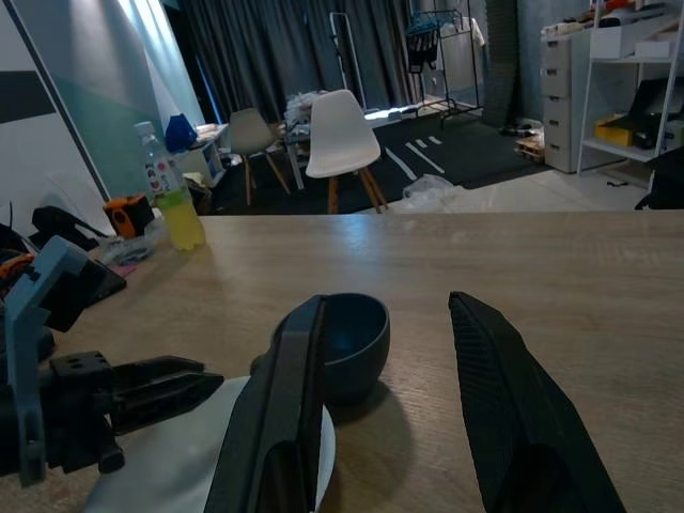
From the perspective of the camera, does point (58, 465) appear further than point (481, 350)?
Yes

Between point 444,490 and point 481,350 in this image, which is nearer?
point 481,350

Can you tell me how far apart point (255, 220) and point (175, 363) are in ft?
1.610

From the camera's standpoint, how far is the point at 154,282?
63.7 cm

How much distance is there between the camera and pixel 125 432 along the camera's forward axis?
257 millimetres

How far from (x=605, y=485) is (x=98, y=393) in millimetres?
258

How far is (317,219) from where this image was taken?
68.9cm

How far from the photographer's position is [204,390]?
11.60 inches

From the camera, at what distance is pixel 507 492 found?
71 millimetres

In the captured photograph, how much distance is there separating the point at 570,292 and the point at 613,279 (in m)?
0.042

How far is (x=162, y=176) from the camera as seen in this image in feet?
2.260

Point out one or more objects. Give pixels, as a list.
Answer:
- cup [348,342]

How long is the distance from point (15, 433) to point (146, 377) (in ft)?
0.238

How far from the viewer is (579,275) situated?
411mm

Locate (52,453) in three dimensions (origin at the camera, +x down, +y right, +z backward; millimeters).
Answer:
(105, -151, -224)

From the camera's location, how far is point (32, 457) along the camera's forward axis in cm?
20.9

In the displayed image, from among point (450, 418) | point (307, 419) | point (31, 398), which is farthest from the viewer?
point (450, 418)

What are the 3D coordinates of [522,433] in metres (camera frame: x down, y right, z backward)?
(0.028, 0.027, -0.066)
